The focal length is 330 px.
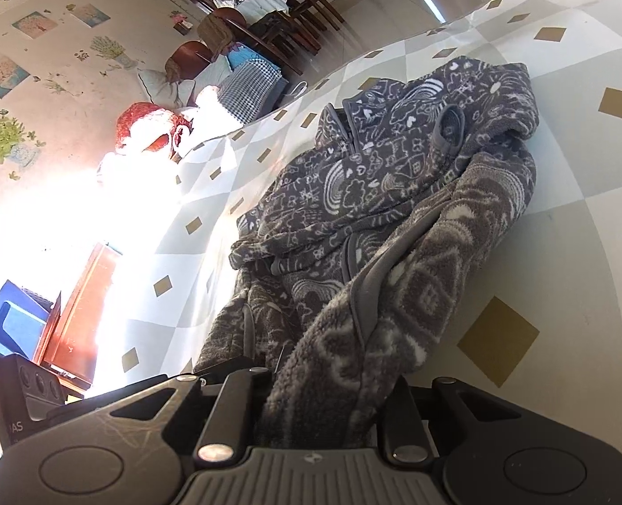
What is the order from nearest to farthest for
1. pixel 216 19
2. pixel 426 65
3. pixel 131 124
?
pixel 426 65
pixel 131 124
pixel 216 19

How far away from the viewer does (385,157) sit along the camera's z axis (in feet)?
1.15

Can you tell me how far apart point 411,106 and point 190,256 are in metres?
0.58

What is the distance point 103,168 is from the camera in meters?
1.46

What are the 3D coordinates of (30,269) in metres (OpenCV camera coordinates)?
(-0.966, 0.035, 0.840)

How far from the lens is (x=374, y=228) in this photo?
0.30m

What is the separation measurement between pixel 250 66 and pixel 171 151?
941 millimetres

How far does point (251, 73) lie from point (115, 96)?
947 millimetres

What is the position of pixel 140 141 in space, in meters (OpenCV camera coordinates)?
(-0.825, -0.558, 1.406)

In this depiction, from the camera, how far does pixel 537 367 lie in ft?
0.50

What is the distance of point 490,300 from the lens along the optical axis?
19.2 centimetres

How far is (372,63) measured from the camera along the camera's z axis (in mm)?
670

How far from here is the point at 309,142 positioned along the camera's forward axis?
0.64 m

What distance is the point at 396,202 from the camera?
29.6 centimetres

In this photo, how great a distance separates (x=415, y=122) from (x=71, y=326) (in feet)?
3.15

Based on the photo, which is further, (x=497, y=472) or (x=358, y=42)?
(x=358, y=42)

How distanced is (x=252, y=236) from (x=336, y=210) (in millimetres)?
128

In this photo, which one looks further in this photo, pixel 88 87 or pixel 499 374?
pixel 88 87

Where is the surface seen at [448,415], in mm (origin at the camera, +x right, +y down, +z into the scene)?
(33, 39, 68)

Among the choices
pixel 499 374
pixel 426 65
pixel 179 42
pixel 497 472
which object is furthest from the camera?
pixel 179 42

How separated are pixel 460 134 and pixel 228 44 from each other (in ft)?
7.26

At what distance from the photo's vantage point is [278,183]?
1.566 feet
